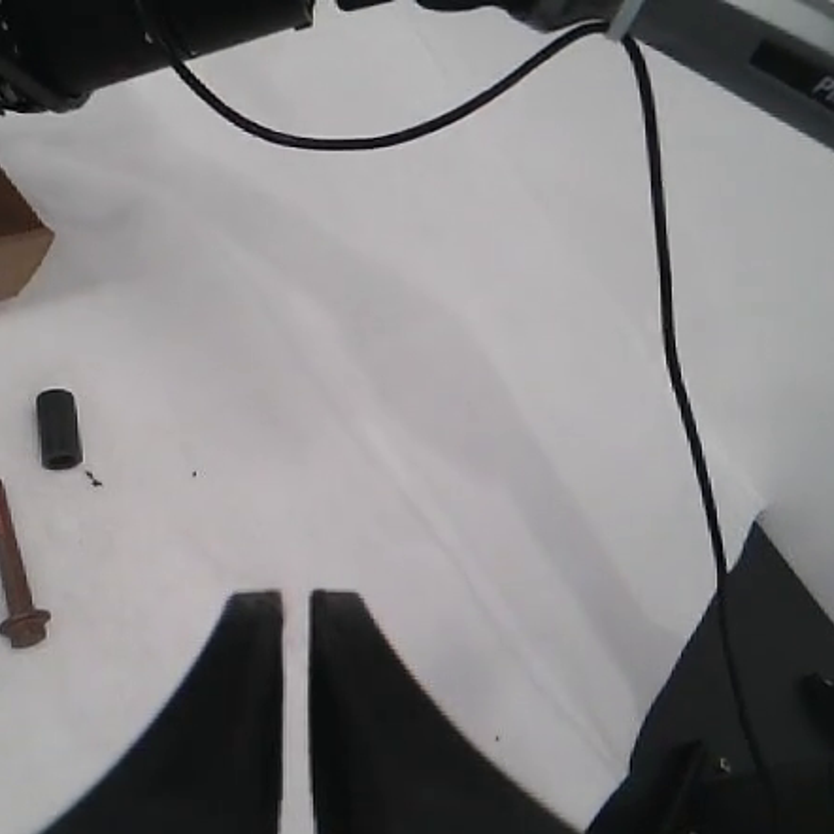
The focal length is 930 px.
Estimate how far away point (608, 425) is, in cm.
72.0
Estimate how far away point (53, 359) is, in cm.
45.2
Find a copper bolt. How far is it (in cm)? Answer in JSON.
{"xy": [25, 627], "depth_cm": 36.4}
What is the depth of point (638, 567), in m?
0.65
